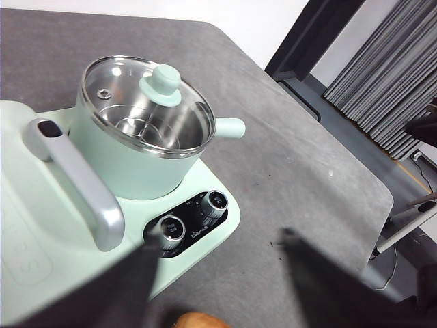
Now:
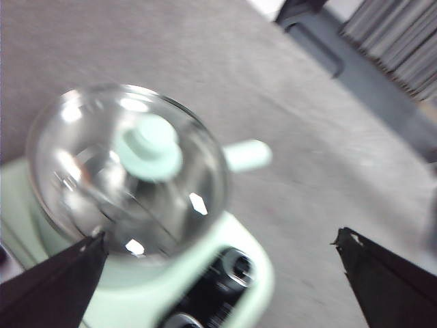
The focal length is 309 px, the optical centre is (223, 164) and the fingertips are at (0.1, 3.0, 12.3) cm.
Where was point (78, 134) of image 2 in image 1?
[113, 83]
